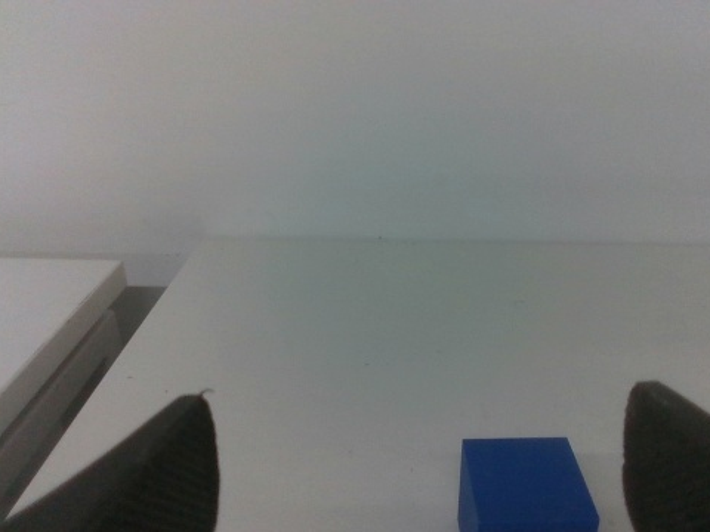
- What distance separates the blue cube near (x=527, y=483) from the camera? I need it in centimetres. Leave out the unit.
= 28.6
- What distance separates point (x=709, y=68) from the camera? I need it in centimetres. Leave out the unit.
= 54.6
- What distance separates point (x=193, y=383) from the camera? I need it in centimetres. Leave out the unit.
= 44.6
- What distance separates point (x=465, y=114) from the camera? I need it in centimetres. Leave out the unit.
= 57.9
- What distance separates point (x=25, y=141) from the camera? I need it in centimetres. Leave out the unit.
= 62.6
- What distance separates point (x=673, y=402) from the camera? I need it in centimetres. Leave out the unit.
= 10.3
